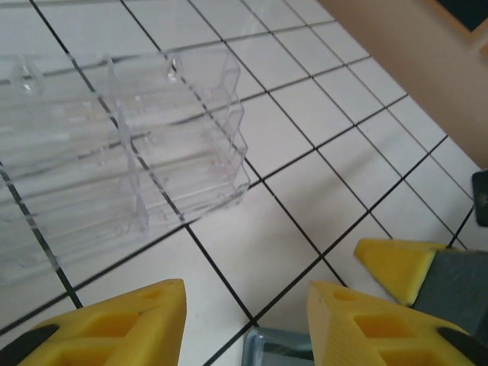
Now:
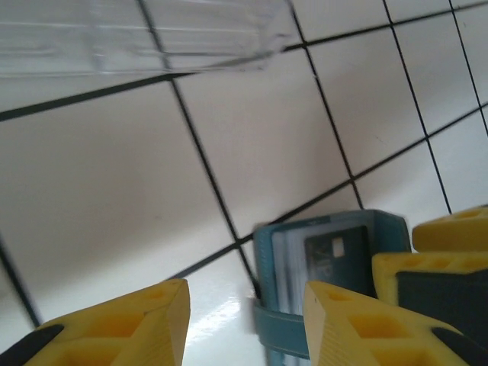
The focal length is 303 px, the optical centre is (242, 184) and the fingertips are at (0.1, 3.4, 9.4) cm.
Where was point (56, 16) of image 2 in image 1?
[119, 211]
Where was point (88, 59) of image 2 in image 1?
[138, 229]
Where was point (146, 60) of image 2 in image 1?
[170, 219]
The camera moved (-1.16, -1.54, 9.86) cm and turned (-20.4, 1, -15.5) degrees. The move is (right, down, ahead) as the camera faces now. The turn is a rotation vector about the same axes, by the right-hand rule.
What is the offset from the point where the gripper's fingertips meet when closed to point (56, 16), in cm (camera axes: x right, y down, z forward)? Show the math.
In image 1: (119, 211)
Lens distortion: small
Without the rotation = (119, 211) rotated by (20.4, -1, 15.5) degrees = (118, 65)
Disparity in x = 118 - 56 = 62 px
Pixels from centre = 118 - 242 = -124 px
Depth = (focal length · move right - pixels from centre · move ahead) / disparity = (303 · (-1.16) - (-124) · 9.86) / 62 = (-351.48 - (-1222.64)) / 62 = 871.16 / 62 = 14.1 cm
Right of the camera ≈ -8.8 cm
Down from the camera ≈ -8.0 cm
From the fingertips = (right, down, depth) - fingertips = (-8.8, -8.0, 14.1) - (0.1, 3.4, 9.4) = (-8.9, -11.4, 4.7) cm
Would closing now pinch that exact spot? no
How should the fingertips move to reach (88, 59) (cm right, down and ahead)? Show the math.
In image 1: (138, 229)
Lens distortion: small
Without the rotation = (138, 229) rotated by (20.4, -1, 15.5) degrees = (135, 89)
Disparity in x = 135 - 88 = 47 px
Pixels from centre = 135 - 242 = -107 px
Depth = (focal length · move right - pixels from centre · move ahead) / disparity = (303 · (-1.16) - (-107) · 9.86) / 47 = (-351.48 - (-1055.02)) / 47 = 703.54 / 47 = 15.0 cm
Right of the camera = (x - centre x) · depth / focal length = (88 - 242) · 15.0 / 303 = -7.6 cm
Down from the camera = (y - centre y) · depth / focal length = (59 - 184) · 15.0 / 303 = -6.2 cm
From the fingertips = (right, down, depth) - fingertips = (-7.6, -6.2, 15.0) - (0.1, 3.4, 9.4) = (-7.7, -9.6, 5.6) cm
Would closing now pinch that exact spot? no
